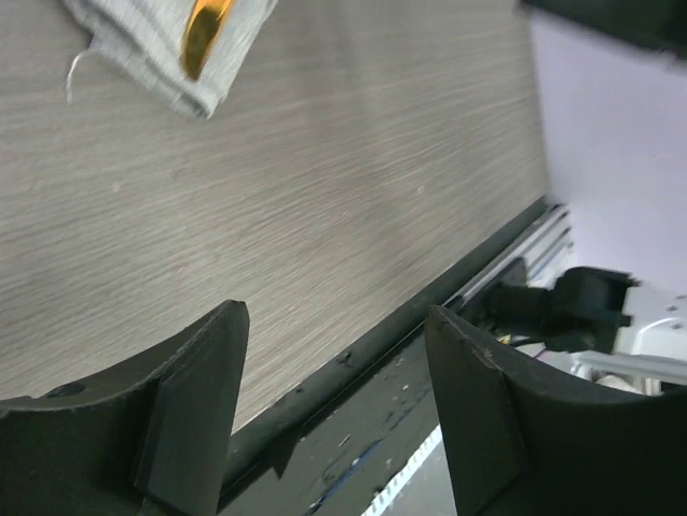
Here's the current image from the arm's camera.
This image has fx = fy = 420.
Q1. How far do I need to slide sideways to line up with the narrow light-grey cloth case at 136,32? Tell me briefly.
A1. I'd say 10.1 cm to the left.

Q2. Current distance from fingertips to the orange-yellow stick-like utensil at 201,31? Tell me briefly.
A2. I'd put it at 19.2 cm.

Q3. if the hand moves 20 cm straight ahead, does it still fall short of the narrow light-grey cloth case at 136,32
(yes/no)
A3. No.

